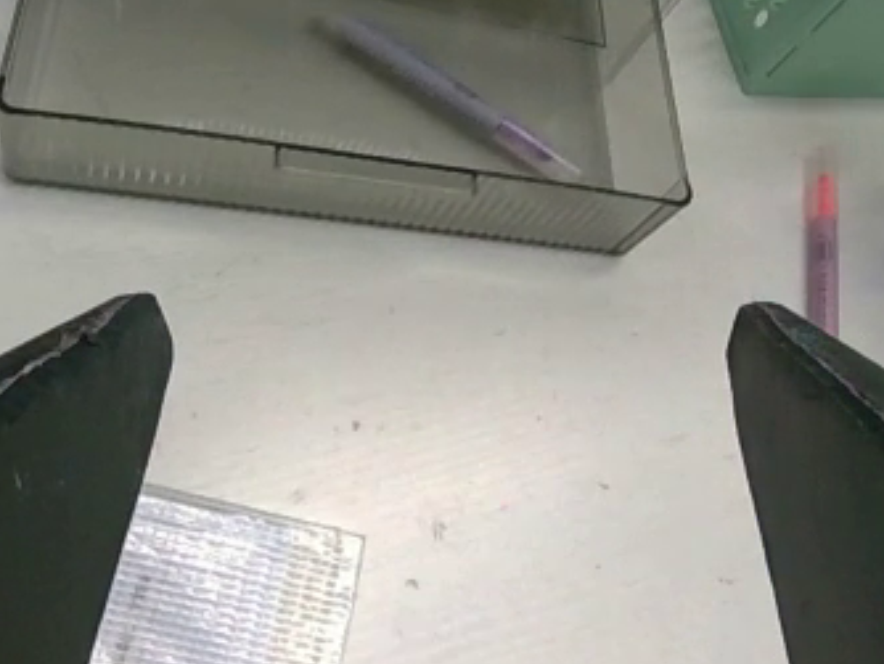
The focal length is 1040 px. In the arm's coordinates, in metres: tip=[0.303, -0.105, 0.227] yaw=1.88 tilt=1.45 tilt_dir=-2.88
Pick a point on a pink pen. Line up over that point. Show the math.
Pink pen: at (819, 247)
Spot straight below the gripper: (225, 603)
Error right in the image ~ 0.239 m
Error up in the image ~ 0.166 m
Image right, in the arm's axes = (cos(yaw), sin(yaw)) = (cos(1.88), sin(1.88)) = (-0.304, 0.953)
Image up, in the arm's axes = (-sin(yaw), cos(yaw)) = (-0.953, -0.304)
Move = error right * image right + error up * image up = 0.239 * (-0.304, 0.953) + 0.166 * (-0.953, -0.304) = (-0.231, 0.177) m
Target = tip + move = (0.303, -0.105) + (-0.231, 0.177) = (0.072, 0.072) m
Distance to move = sqrt((-0.231)**2 + 0.177**2) = 0.291 m
Lined up before moving (within 0.02 m)? 0.291 >= 0.02, so no
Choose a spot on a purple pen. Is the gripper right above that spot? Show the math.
Purple pen: at (451, 93)
Spot straight below the gripper: (225, 603)
Error right in the image ~ 0.064 m
Error up in the image ~ 0.205 m
Image right, in the arm's axes = (cos(yaw), sin(yaw)) = (cos(1.88), sin(1.88)) = (-0.304, 0.953)
Image up, in the arm's axes = (-sin(yaw), cos(yaw)) = (-0.953, -0.304)
Move = error right * image right + error up * image up = 0.064 * (-0.304, 0.953) + 0.205 * (-0.953, -0.304) = (-0.215, -0.001) m
Target = tip + move = (0.303, -0.105) + (-0.215, -0.001) = (0.088, -0.106) m
Distance to move = sqrt((-0.215)**2 + (-0.001)**2) = 0.215 m
Lined up (within 0.02 m)? 0.215 >= 0.02, so no
